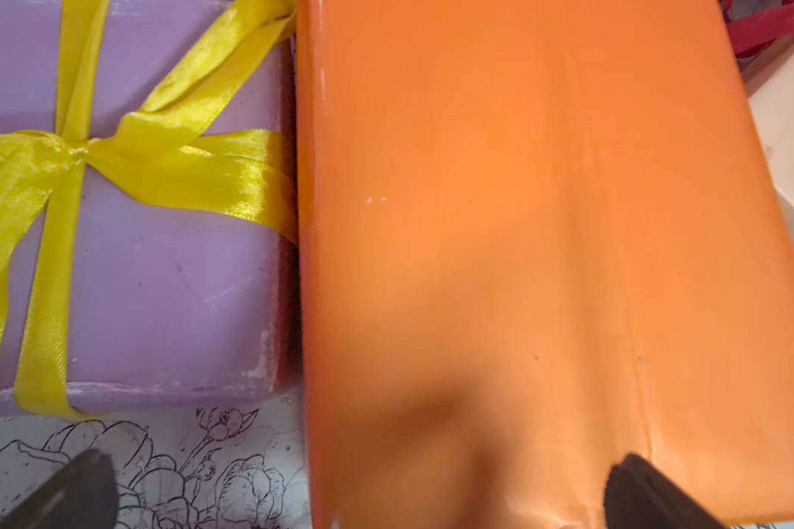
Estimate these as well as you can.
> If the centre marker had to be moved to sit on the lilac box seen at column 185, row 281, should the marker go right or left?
left
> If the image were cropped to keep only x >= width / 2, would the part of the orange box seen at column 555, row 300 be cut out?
no
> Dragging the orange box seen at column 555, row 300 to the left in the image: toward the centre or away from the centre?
toward the centre
